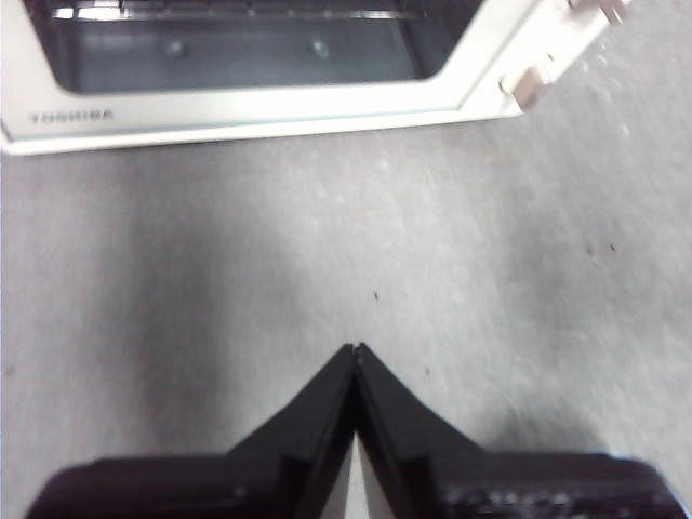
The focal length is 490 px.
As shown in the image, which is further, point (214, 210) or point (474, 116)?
point (474, 116)

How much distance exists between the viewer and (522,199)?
1.345ft

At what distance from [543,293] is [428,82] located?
0.594ft

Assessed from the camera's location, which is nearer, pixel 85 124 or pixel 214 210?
pixel 85 124

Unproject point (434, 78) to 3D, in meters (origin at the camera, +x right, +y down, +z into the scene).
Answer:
(0.053, -0.122, 0.329)

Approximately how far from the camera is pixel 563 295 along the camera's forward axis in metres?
0.384

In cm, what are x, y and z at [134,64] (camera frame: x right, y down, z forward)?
(-11.6, -10.4, 26.1)

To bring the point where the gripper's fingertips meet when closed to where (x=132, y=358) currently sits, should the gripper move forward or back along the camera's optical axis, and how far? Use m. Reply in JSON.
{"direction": "forward", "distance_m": 0.167}

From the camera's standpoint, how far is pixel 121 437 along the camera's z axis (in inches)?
10.76

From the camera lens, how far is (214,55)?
272mm

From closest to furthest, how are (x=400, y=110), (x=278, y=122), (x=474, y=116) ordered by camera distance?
(x=278, y=122), (x=400, y=110), (x=474, y=116)

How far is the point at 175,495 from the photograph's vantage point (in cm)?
5.2

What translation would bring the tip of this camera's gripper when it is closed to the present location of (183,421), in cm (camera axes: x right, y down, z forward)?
(-9.9, 6.3, 16.1)

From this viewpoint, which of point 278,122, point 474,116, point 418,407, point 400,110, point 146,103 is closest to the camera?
point 418,407

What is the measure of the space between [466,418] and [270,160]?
228 millimetres

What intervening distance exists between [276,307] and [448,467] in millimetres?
275

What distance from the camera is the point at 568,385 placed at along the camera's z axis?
35.7cm

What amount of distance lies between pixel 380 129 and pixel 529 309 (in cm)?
18.4

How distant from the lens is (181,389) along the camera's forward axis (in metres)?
0.290

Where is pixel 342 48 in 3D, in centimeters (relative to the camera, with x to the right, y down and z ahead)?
(-0.7, -12.7, 29.4)

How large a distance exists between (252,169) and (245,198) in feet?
0.080

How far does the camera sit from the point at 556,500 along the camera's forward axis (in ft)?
0.168

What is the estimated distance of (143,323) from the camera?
29.8cm

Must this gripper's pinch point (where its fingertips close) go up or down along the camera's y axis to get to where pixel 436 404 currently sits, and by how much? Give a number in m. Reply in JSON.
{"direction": "down", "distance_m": 0.067}

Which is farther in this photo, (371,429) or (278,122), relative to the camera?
(278,122)

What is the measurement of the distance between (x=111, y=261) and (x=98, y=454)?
11.3 centimetres

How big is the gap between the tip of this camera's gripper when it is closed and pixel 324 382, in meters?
0.020
